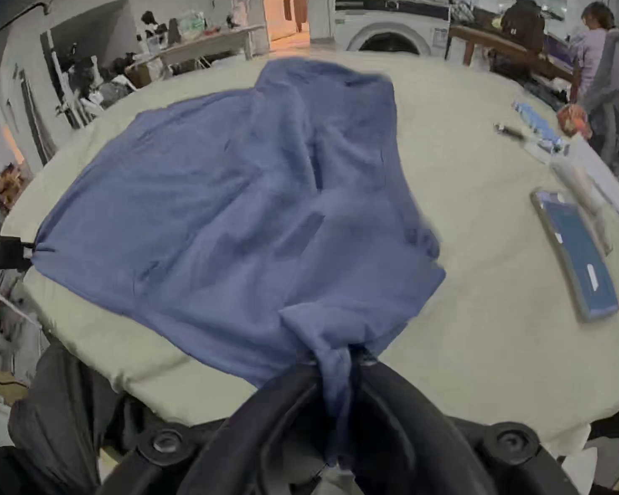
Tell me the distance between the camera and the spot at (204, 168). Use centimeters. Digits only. 20.6
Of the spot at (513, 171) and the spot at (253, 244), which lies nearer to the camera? spot at (253, 244)
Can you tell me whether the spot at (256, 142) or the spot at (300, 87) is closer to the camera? spot at (256, 142)
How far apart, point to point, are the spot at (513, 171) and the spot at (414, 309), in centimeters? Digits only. 23.1
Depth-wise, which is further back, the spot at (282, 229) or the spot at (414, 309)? spot at (282, 229)
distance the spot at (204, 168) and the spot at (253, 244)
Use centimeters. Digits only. 11.2
